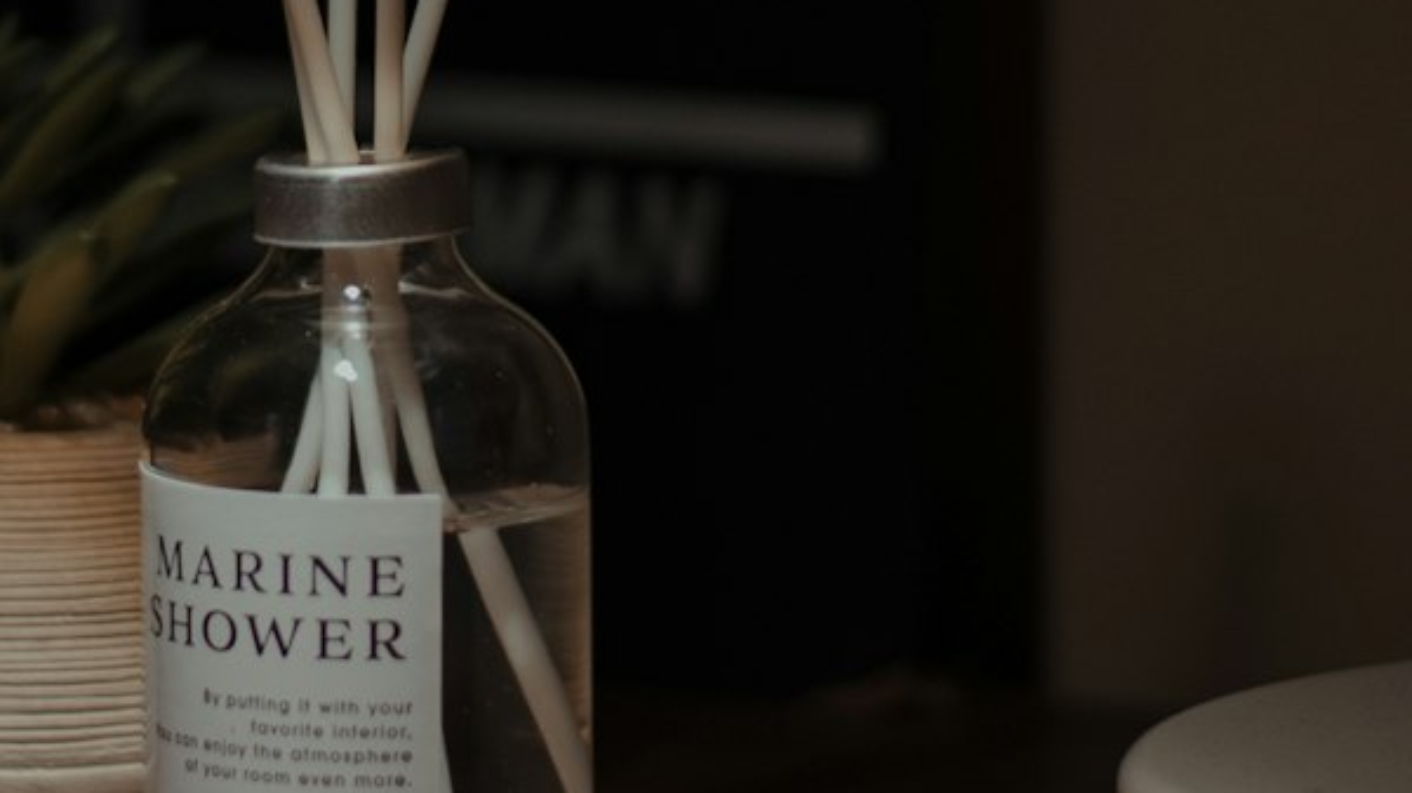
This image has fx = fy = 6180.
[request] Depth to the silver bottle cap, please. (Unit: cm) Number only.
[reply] 66.1
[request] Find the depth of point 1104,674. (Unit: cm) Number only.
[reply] 81.0
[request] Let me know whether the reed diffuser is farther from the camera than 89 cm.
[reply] Nope.
